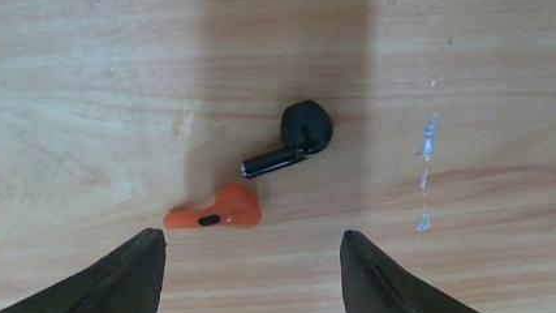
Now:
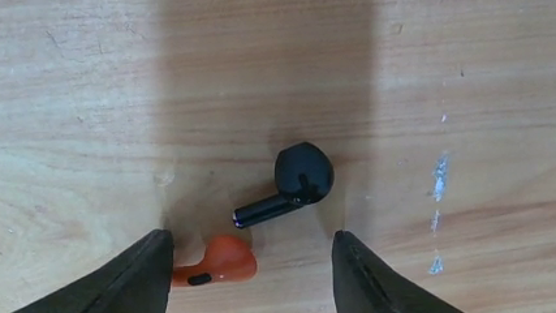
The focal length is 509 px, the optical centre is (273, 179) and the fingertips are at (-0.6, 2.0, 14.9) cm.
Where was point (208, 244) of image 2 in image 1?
[218, 193]
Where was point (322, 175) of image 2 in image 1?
[322, 131]
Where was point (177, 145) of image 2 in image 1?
[195, 99]
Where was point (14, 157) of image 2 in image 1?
[49, 105]
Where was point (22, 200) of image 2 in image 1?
[53, 146]
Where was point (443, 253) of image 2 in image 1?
[431, 211]
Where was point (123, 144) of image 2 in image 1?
[146, 96]
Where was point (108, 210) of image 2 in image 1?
[130, 158]
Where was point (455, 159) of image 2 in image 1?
[442, 122]
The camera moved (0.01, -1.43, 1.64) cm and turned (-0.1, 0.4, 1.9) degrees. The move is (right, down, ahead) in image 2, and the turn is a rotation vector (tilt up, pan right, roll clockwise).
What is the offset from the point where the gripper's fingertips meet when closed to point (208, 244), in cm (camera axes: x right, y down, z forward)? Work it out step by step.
Same point in image 1: (218, 193)
Lens distortion: small
With the camera's turn undone = (218, 193) rotated by (0.1, -0.4, -1.9) degrees = (215, 194)
Disparity in y = 194 - 244 = -50 px
Pixels from centre = 194 - 179 = 15 px
Depth = (focal length * move down - pixels from centre * move ahead) / disparity = (509 * (-1.43) - 15 * 1.64) / (-50) = (-727.87 - 24.6) / (-50) = -752.47 / (-50) = 15.0 cm
Right of the camera = (x - centre x) * depth / focal length = (208 - 273) * 15.0 / 509 = -1.9 cm
Down from the camera = (y - centre y) * depth / focal length = (244 - 179) * 15.0 / 509 = 1.9 cm
Offset = (right, down, depth) - fingertips = (-1.9, 1.9, 15.0) - (-0.6, 2.0, 14.9) = (-1.3, -0.1, 0.1) cm
Would closing now pinch that exact spot? yes
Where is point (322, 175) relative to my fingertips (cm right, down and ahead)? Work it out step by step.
Same point in image 1: (322, 131)
Lens distortion: small
With the camera's turn undone = (322, 131) rotated by (0.1, -0.4, -1.9) degrees = (317, 129)
Disparity in y = 129 - 175 = -46 px
Pixels from centre = 129 - 179 = -50 px
Depth = (focal length * move down - pixels from centre * move ahead) / disparity = (509 * (-1.43) - (-50) * 1.64) / (-46) = (-727.87 - (-82)) / (-46) = -645.87 / (-46) = 14.0 cm
Right of the camera = (x - centre x) * depth / focal length = (322 - 273) * 14.0 / 509 = 1.3 cm
Down from the camera = (y - centre y) * depth / focal length = (175 - 179) * 14.0 / 509 = -0.1 cm
Offset = (right, down, depth) - fingertips = (1.3, -0.1, 14.0) - (-0.6, 2.0, 14.9) = (1.9, -2.1, -0.9) cm
Would closing now pinch that exact spot? no
